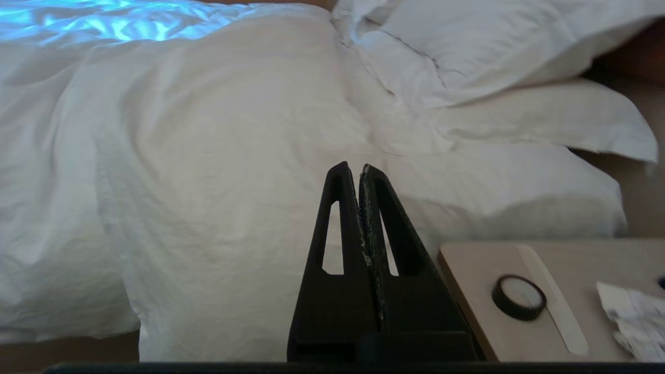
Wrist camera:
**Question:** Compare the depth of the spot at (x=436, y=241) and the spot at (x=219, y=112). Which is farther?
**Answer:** The spot at (x=436, y=241) is deeper.

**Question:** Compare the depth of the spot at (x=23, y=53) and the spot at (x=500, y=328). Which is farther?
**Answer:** The spot at (x=23, y=53) is deeper.

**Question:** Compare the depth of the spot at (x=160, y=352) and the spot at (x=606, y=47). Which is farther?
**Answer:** The spot at (x=606, y=47) is deeper.

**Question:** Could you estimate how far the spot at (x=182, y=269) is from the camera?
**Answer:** Around 35.1cm.

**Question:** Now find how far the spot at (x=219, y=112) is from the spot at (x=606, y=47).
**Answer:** Just about 65.5cm.

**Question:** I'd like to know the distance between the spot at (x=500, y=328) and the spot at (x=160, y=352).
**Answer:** My estimate is 38.3cm.

